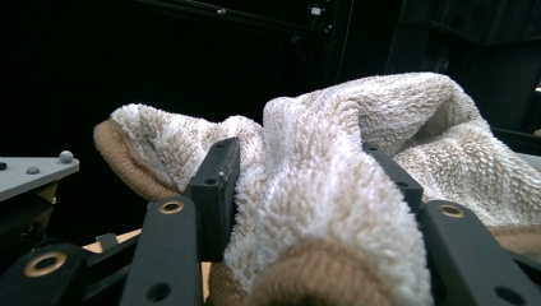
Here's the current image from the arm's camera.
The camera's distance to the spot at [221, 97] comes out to 1.210 meters.
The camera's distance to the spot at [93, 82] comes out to 0.880 meters.
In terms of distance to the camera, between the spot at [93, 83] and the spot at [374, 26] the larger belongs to the spot at [374, 26].
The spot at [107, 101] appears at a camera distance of 0.923 meters.
